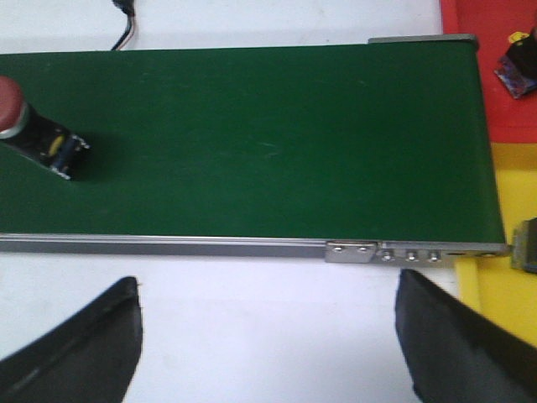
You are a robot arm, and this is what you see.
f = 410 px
Does a leftward nudge carry the yellow tray @ column 500, row 291 away from the centre or toward the centre of the image?
=> toward the centre
Would the NumPy slice img[:, img.shape[1] // 2:] include the part of the red tray @ column 492, row 20?
=> yes
